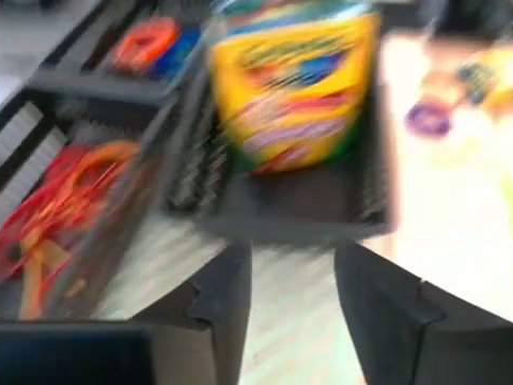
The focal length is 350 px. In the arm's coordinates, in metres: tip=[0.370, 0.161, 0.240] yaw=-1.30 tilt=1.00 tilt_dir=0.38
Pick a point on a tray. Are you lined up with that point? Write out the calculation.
Tray: pixel (136, 87)
Spot straight below the gripper: (320, 380)
Error right in the image ≈ -0.094 m
Error up in the image ≈ 0.132 m
Image right, in the arm's axes = (cos(yaw), sin(yaw)) = (cos(-1.30), sin(-1.30)) = (0.267, -0.964)
Image up, in the arm's axes = (-sin(yaw), cos(yaw)) = (0.964, 0.267)
Move = error right × image right + error up × image up = -0.094 × (0.267, -0.964) + 0.132 × (0.964, 0.267) = (0.102, 0.126) m
New position = tip + move = (0.370, 0.161) + (0.102, 0.126) = (0.472, 0.287) m
Length of the move = √(0.102² + 0.126²) = 0.162 m
Lined up (within 0.02 m)? 0.162 ≥ 0.02, so no
